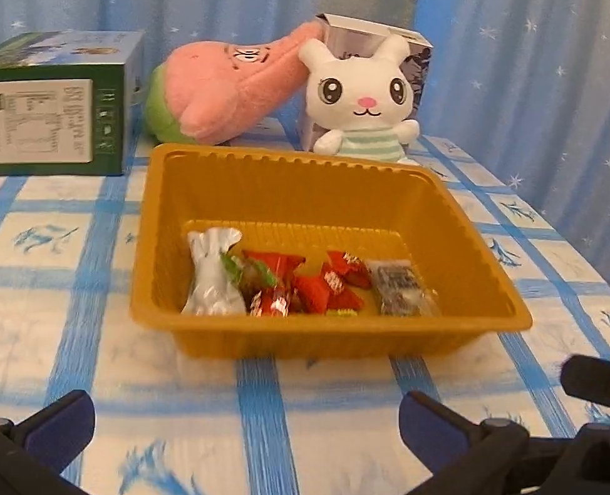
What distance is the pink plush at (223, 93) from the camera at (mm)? 511
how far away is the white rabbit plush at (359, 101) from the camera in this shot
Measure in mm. 490
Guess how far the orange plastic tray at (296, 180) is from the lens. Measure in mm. 430
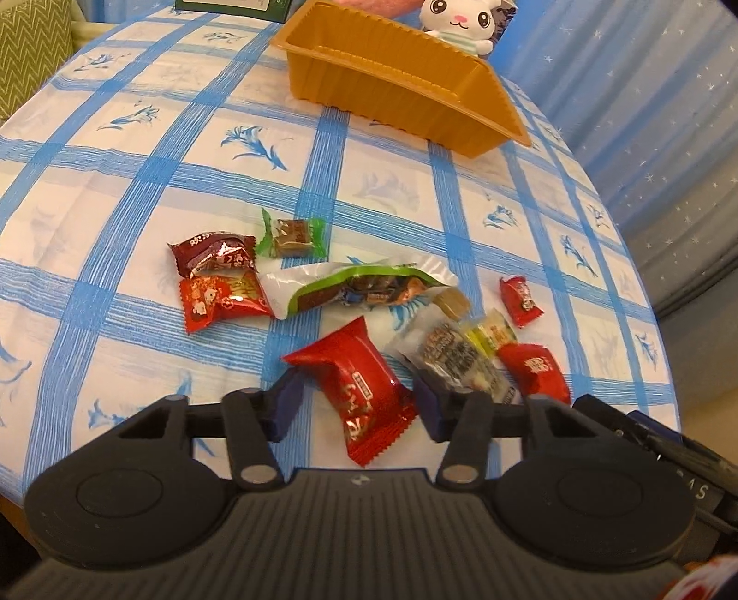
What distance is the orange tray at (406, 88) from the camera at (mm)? 269
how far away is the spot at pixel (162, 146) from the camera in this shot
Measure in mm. 218
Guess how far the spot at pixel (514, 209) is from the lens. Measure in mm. 333
